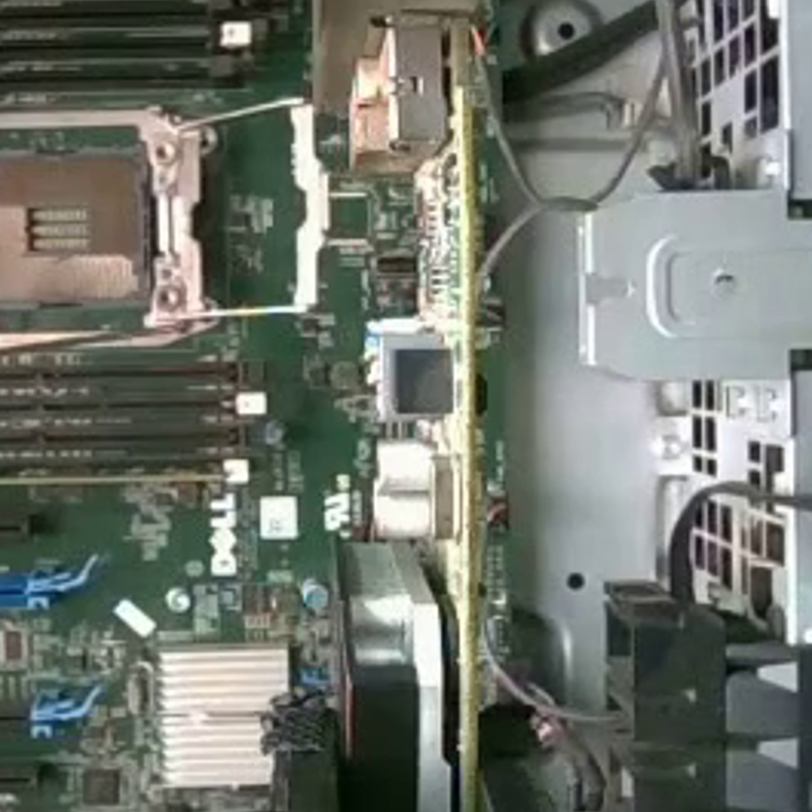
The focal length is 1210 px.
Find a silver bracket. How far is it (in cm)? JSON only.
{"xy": [703, 283], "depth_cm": 31.3}
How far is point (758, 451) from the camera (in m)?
0.342
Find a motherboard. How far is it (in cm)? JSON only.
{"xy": [29, 350], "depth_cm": 38.9}
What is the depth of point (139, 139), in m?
0.388
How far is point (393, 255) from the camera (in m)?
0.383
